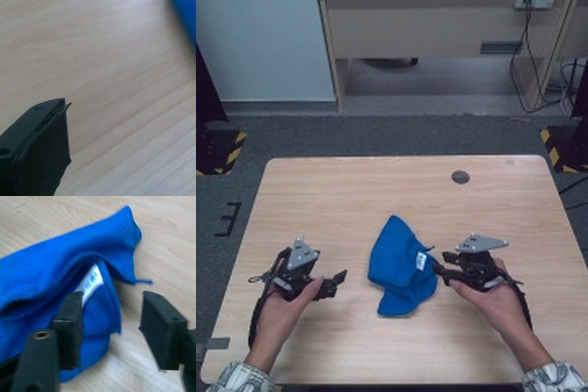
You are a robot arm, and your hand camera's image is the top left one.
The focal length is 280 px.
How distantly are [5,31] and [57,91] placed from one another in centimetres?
8.2

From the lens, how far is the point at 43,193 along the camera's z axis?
8.1 centimetres

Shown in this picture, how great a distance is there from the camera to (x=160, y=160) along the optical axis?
0.526 ft

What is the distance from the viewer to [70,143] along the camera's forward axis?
6.88 inches

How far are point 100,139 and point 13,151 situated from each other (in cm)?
10.7

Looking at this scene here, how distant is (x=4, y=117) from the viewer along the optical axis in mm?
192

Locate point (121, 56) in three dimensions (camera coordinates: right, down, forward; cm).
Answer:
(1.8, -3.1, 21.3)

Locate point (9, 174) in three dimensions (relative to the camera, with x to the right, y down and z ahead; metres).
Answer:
(-0.020, 0.018, 0.069)

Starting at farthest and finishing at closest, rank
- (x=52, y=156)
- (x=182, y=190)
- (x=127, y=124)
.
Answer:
(x=127, y=124) > (x=182, y=190) > (x=52, y=156)

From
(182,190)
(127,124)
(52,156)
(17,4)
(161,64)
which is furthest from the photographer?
(17,4)

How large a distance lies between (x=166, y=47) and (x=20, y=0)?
0.470ft

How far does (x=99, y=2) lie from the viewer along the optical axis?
0.26 meters

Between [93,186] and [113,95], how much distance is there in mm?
63

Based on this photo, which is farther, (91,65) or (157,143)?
(91,65)

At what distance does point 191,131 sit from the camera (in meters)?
0.17

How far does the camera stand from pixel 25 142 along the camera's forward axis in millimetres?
75

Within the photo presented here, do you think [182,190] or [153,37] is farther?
[153,37]

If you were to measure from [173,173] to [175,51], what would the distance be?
9.8 cm

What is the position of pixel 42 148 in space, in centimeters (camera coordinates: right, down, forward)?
(-1.5, 1.4, 8.1)

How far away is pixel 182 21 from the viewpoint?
0.21 metres

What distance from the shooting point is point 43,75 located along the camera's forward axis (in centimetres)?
21.1

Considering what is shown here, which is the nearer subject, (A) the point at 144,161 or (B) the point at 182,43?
(A) the point at 144,161

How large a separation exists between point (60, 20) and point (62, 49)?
0.120ft
